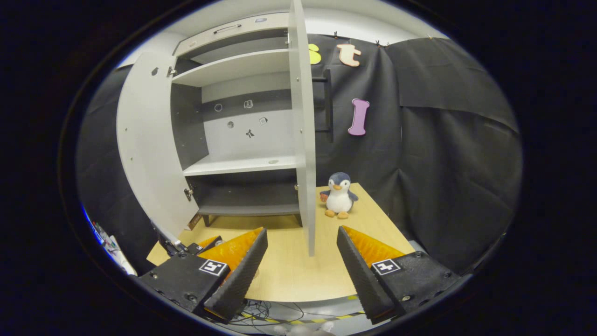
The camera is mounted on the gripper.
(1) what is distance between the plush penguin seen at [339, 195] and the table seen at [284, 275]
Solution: ~0.497 m
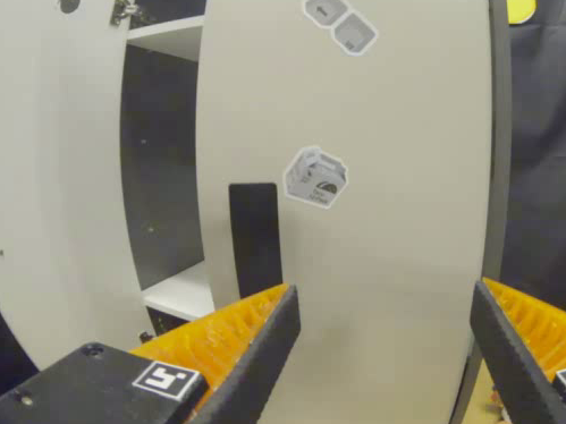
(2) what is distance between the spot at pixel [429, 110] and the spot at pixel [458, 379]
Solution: ~0.380 m
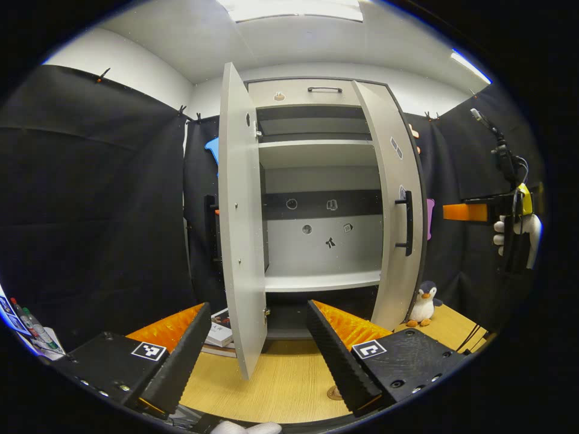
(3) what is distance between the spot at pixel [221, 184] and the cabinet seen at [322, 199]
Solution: ~0.545 m
